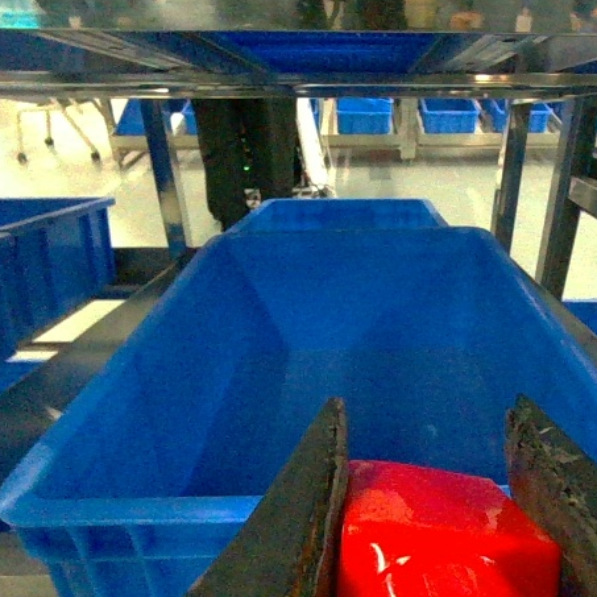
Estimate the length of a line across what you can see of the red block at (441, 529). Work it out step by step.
Physical span ≈ 2.9 cm
Opposite edges: (343, 529), (540, 529)
Span in pixels = 540 - 343 = 197 px
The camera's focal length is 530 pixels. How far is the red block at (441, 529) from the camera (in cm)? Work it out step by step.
Depth = focal length · physical span / span in pixels = 530 · 2.9 / 197 = 7.8 cm
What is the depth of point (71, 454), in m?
0.288
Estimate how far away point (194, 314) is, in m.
0.498
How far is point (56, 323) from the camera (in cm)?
88.5
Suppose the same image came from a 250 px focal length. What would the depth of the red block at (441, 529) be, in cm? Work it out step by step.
Depth = focal length · physical span / span in pixels = 250 · 2.9 / 197 = 3.7 cm
